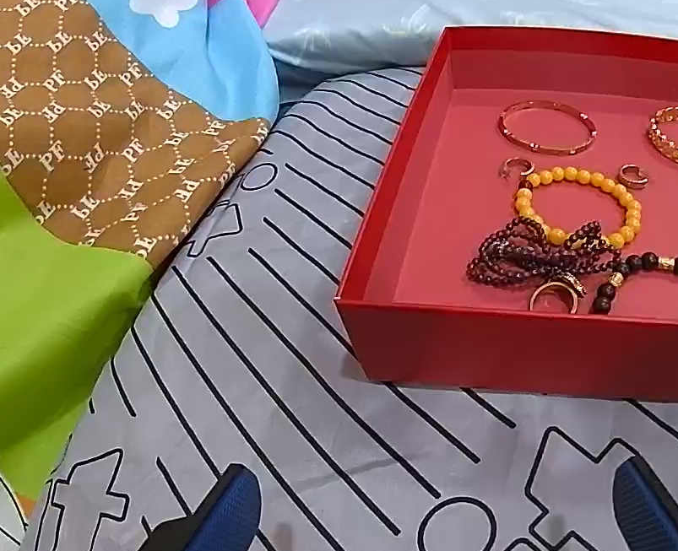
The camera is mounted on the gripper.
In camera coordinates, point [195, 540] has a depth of 8 cm.
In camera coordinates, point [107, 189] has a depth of 30 cm.
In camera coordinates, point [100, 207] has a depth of 29 cm.
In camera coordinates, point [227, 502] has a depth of 10 cm.
